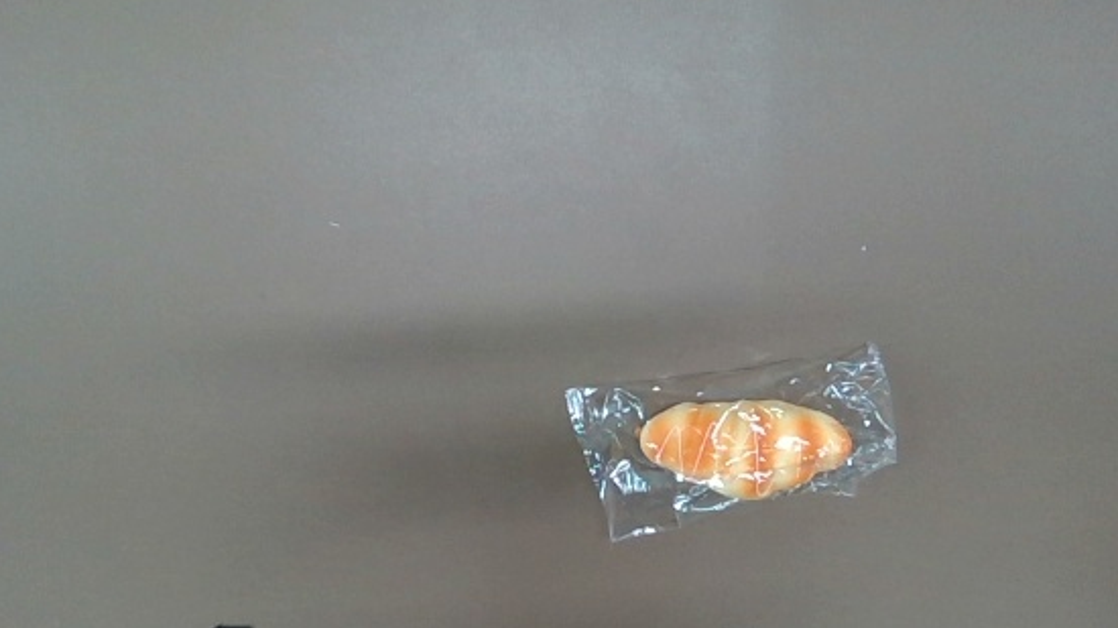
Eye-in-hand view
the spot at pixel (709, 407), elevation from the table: 20 millimetres.
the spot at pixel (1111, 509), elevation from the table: 0 millimetres.
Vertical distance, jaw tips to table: 339 millimetres.
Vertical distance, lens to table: 489 millimetres.
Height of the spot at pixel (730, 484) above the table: 33 millimetres.
